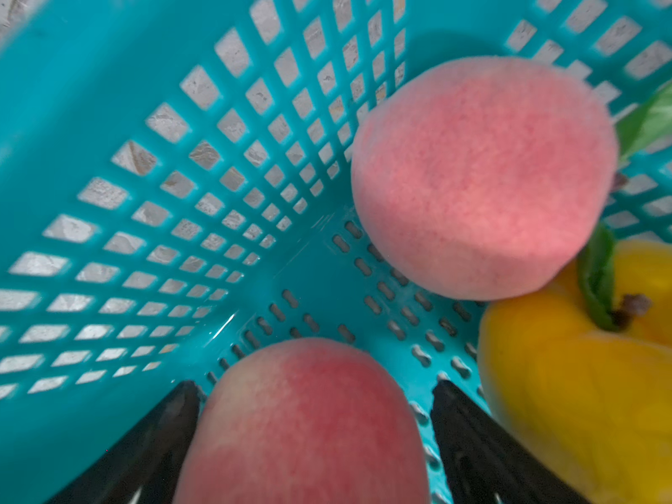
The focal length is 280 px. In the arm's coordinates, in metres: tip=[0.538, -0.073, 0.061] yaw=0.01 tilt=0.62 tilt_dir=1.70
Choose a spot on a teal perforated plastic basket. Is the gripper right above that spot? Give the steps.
Teal perforated plastic basket: pixel (142, 237)
Where the gripper would land: (317, 398)
Offset right in the image ≈ -0.046 m
Offset up in the image ≈ 0.047 m
Image right, in the arm's axes = (cos(yaw), sin(yaw)) = (cos(0.01), sin(0.01)) = (1.000, 0.010)
Image up, in the arm's axes = (-sin(yaw), cos(yaw)) = (-0.010, 1.000)
Move = offset right × image right + offset up × image up = -0.046 × (1.000, 0.010) + 0.047 × (-0.010, 1.000) = (-0.046, 0.047) m
Target = tip + move = (0.538, -0.073) + (-0.046, 0.047) = (0.492, -0.026) m
Distance to move = √((-0.046)² + 0.047²) = 0.066 m
Lined up (within 0.02 m)? 0.066 ≥ 0.02, so no
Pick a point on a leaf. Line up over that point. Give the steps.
Leaf: pixel (596, 258)
Where the gripper would land: (317, 398)
Offset right in the image ≈ 0.080 m
Offset up in the image ≈ 0.042 m
Image right, in the arm's axes = (cos(yaw), sin(yaw)) = (cos(0.01), sin(0.01)) = (1.000, 0.010)
Image up, in the arm's axes = (-sin(yaw), cos(yaw)) = (-0.010, 1.000)
Move = offset right × image right + offset up × image up = 0.080 × (1.000, 0.010) + 0.042 × (-0.010, 1.000) = (0.080, 0.043) m
Target = tip + move = (0.538, -0.073) + (0.080, 0.043) = (0.618, -0.030) m
Distance to move = √(0.080² + 0.043²) = 0.091 m
Lined up before the move (within 0.02 m)? 0.091 ≥ 0.02, so no
